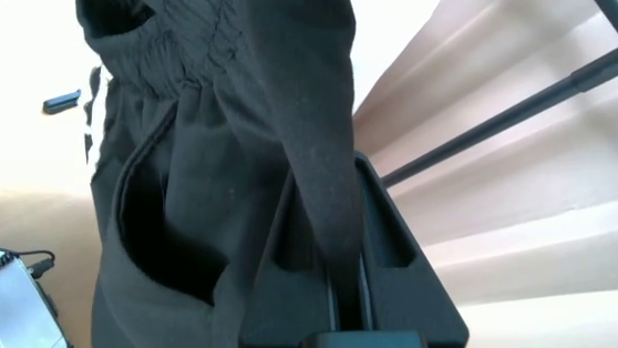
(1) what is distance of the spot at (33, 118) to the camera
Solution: Depth: 106.1 cm.
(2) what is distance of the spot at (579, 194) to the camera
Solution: Depth: 57.8 cm.
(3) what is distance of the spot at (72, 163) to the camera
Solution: Depth: 107.8 cm.
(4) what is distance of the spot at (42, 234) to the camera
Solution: Depth: 98.8 cm.
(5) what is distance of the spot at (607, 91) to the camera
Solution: Depth: 48.8 cm.
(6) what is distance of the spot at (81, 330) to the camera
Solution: Depth: 95.9 cm.
